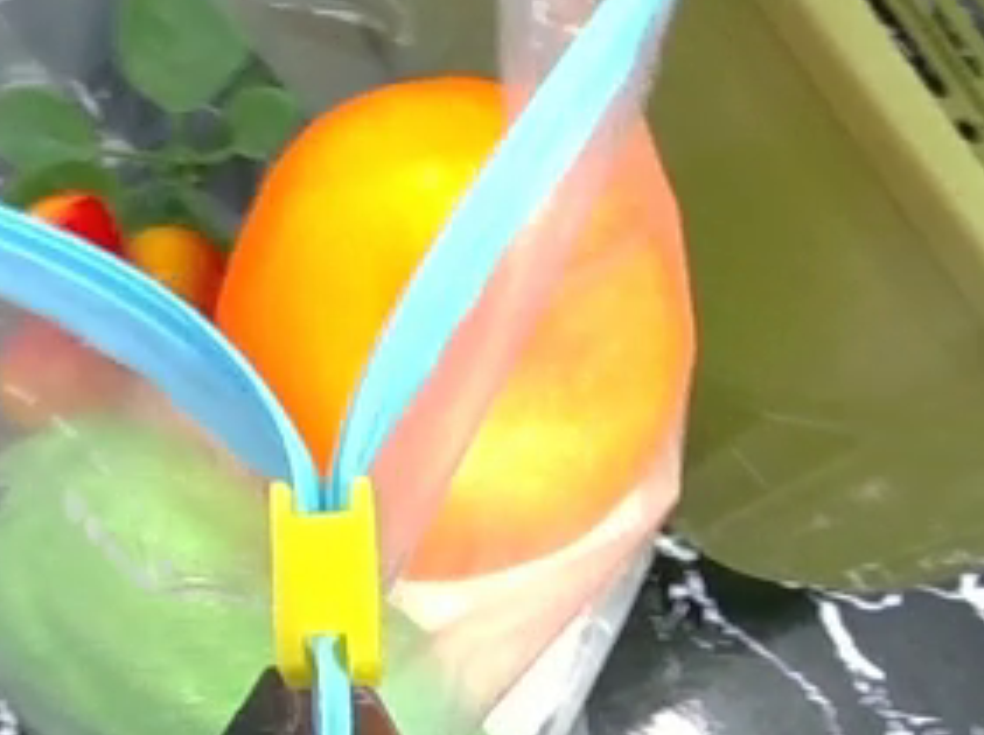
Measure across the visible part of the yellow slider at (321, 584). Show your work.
Actual size ~ 1.0 cm
Edges: (270, 586), (379, 582)
Size in pixels = sqrt((379 - 270)**2 + (586 - 582)**2) = 109 px
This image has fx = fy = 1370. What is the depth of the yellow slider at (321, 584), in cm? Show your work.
Distance from the camera = focal length * actual size / size in pixels = 1370 * 1.0 / 109 = 12.6 cm
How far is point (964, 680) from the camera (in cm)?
39.0
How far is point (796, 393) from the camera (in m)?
0.284
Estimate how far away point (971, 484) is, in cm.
26.8
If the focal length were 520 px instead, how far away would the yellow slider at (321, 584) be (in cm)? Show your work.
Distance from the camera = focal length * actual size / size in pixels = 520 * 1.0 / 109 = 4.8 cm
